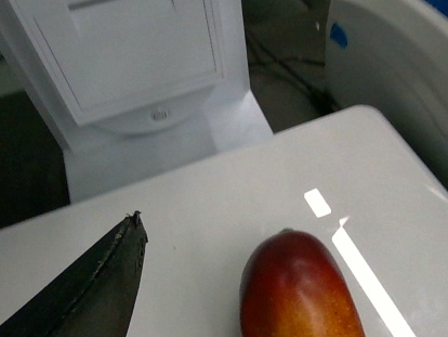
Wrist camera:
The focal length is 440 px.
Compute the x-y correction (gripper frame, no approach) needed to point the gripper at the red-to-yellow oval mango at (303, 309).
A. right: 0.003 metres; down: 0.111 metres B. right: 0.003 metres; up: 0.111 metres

A

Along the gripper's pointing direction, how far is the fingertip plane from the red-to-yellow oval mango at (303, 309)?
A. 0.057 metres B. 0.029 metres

A

